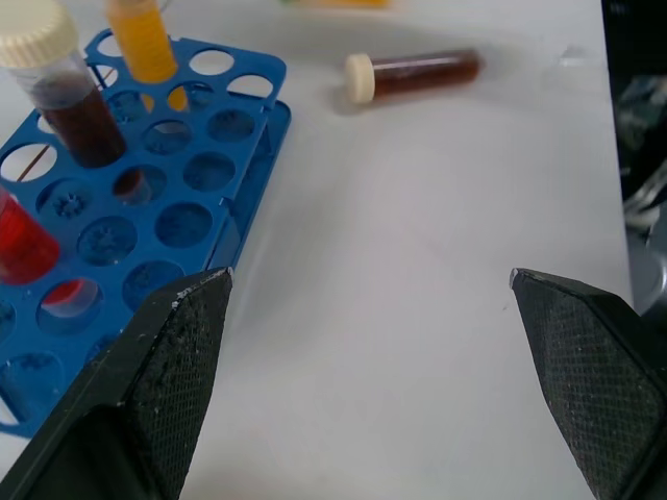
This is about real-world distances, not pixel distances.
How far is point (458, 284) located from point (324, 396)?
3.92 inches

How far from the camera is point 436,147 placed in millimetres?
294

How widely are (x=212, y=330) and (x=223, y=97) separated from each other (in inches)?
7.59

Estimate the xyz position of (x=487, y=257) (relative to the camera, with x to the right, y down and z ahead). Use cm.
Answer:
(9.3, 0.4, 25.0)

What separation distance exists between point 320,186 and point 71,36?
0.15 m

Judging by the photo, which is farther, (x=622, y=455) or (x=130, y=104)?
(x=130, y=104)

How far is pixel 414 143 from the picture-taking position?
29.4 centimetres

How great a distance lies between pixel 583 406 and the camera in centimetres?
7.3

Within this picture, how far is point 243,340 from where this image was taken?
0.712 ft

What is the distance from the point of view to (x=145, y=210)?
0.20 metres

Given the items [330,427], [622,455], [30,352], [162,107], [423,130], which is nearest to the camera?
[622,455]

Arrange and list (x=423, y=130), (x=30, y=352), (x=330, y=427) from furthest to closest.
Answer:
(x=423, y=130), (x=330, y=427), (x=30, y=352)

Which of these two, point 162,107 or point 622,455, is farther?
point 162,107

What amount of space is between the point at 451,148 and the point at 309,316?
0.531 ft

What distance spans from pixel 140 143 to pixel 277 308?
117mm

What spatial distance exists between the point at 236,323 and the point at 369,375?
0.248 feet

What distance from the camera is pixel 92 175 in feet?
0.68

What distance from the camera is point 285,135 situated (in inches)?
11.35

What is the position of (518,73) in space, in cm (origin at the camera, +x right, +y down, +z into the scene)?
(15.4, -14.9, 34.1)

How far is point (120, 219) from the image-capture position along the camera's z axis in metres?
0.20

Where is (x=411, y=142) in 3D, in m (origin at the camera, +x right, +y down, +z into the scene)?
(0.055, -0.079, 0.295)

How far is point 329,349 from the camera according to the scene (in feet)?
0.71

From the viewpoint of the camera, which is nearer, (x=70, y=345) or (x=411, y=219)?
(x=70, y=345)
